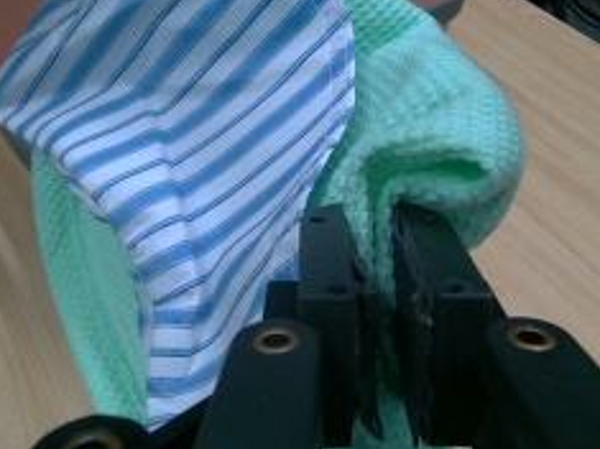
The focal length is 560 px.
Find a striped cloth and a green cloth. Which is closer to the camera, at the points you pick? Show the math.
Striped cloth: pixel (174, 80), depth ≈ 13.2 cm
Green cloth: pixel (427, 154), depth ≈ 9.6 cm
Depths: 9.6 < 13.2
Closer: green cloth
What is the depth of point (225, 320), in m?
0.117
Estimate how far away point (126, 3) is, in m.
0.122
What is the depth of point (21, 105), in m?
0.134
